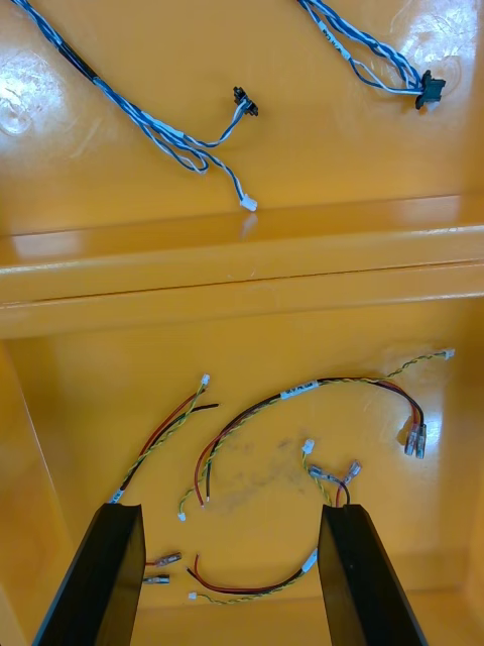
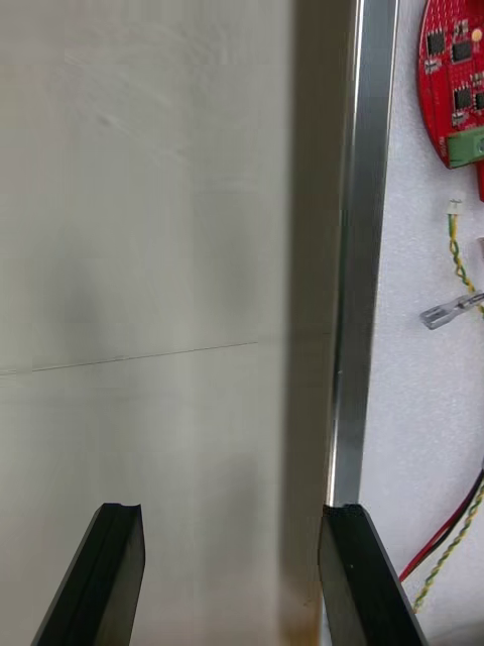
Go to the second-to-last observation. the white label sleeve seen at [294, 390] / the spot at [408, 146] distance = 0.146 metres
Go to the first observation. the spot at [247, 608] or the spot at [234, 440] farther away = the spot at [247, 608]
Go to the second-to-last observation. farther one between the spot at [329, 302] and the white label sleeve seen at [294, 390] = the white label sleeve seen at [294, 390]
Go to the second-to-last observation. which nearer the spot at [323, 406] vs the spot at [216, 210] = the spot at [216, 210]
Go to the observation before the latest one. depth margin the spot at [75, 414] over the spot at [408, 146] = 0.053 metres
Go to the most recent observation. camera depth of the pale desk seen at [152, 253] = 0.137 metres
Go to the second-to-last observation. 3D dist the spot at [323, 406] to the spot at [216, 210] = 0.135 metres
